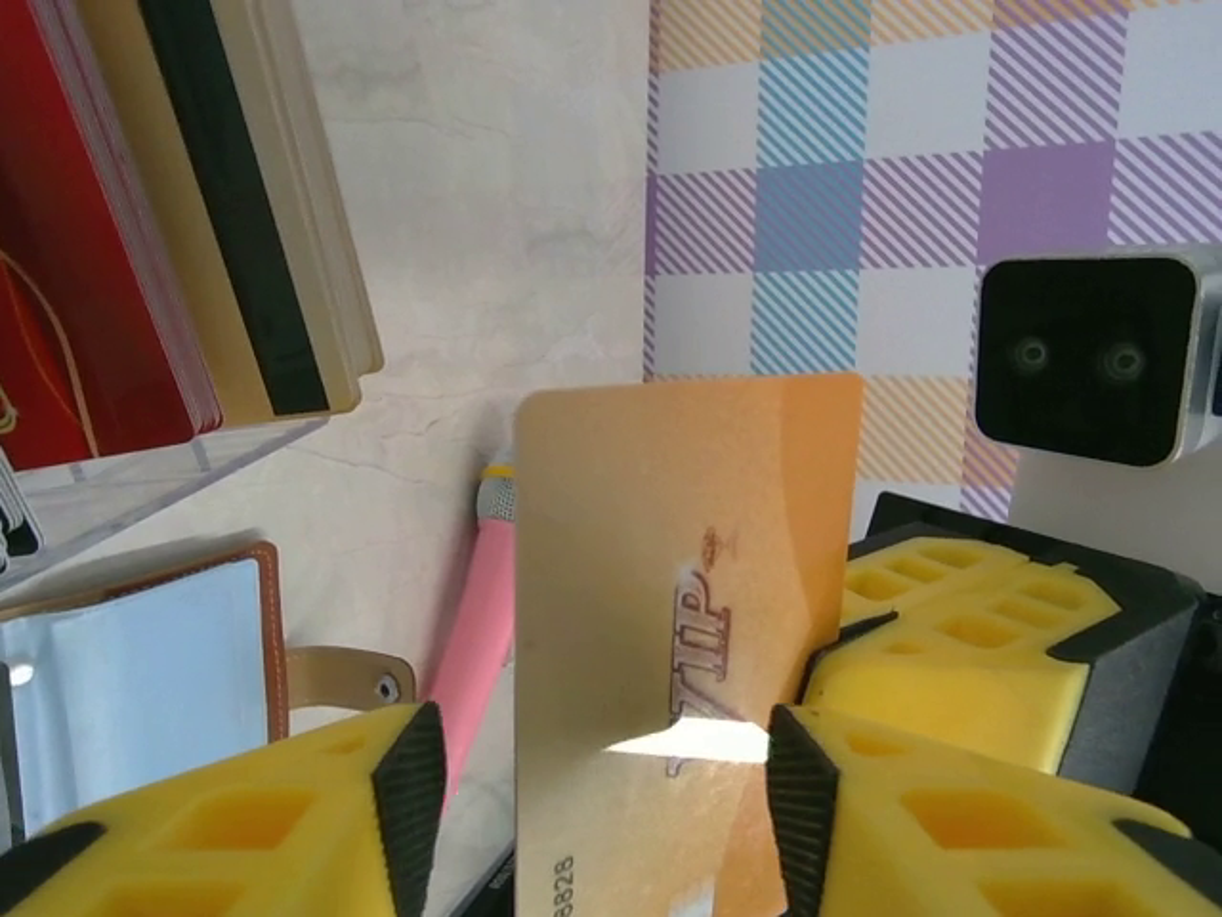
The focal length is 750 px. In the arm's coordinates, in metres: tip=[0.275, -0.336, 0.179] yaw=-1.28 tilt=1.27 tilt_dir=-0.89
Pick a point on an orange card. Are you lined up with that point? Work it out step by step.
Orange card: pixel (669, 575)
Going straight down, the gripper lands at: (606, 744)
Gap right in the image ≈ 0.001 m
Gap up in the image ≈ 0.022 m
Image right, in the arm's axes = (cos(yaw), sin(yaw)) = (cos(-1.28), sin(-1.28)) = (0.287, -0.958)
Image up, in the arm's axes = (-sin(yaw), cos(yaw)) = (0.958, 0.287)
Move = gap right × image right + gap up × image up = 0.001 × (0.287, -0.958) + 0.022 × (0.958, 0.287) = (0.021, 0.005) m
Goal = tip + move = (0.275, -0.336) + (0.021, 0.005) = (0.296, -0.331) m
Length of the move = √(0.021² + 0.005²) = 0.022 m
Lined up (within 0.02 m)? 0.022 ≥ 0.02, so no
